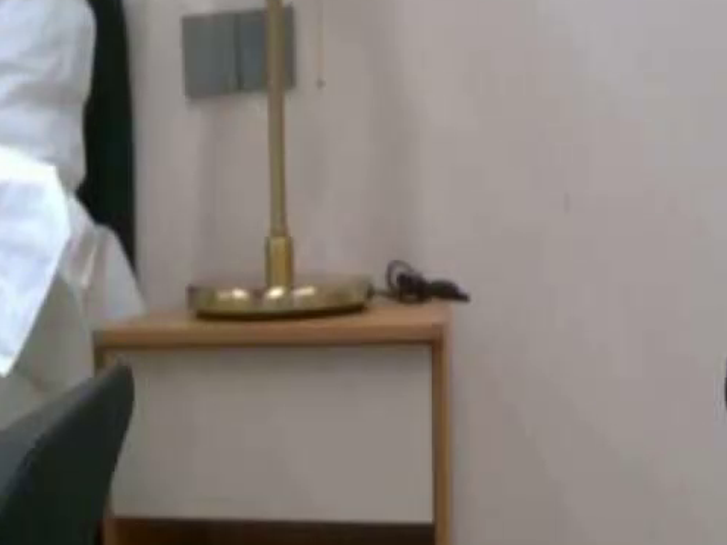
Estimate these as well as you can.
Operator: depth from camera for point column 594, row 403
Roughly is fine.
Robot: 1.04 m
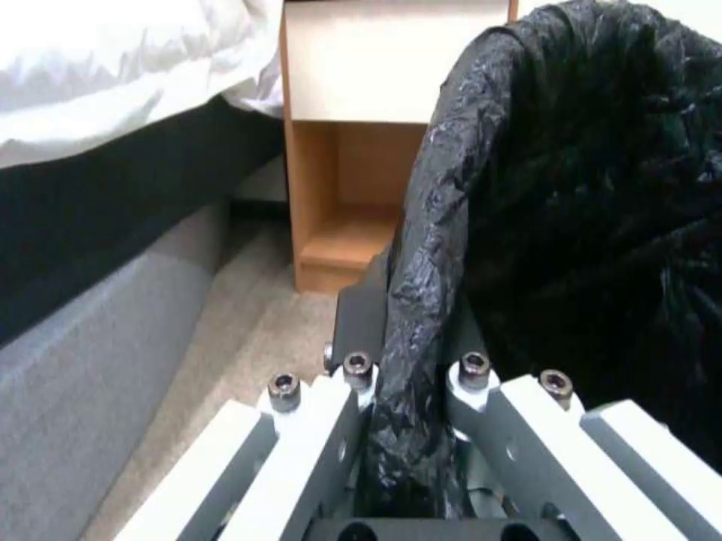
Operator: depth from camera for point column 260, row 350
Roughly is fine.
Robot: 0.65 m
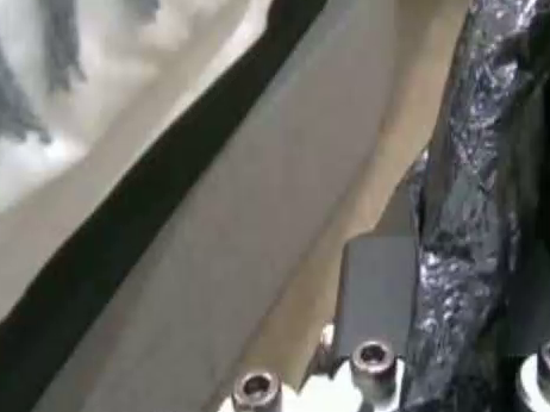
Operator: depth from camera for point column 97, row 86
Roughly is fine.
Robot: 0.31 m
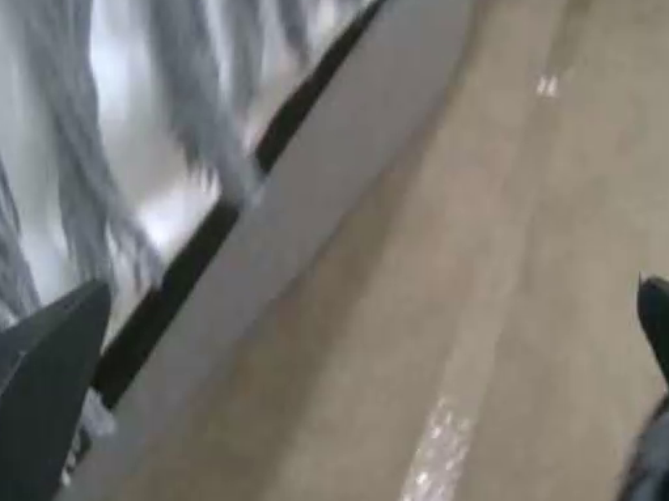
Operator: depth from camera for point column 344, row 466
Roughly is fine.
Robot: 0.56 m
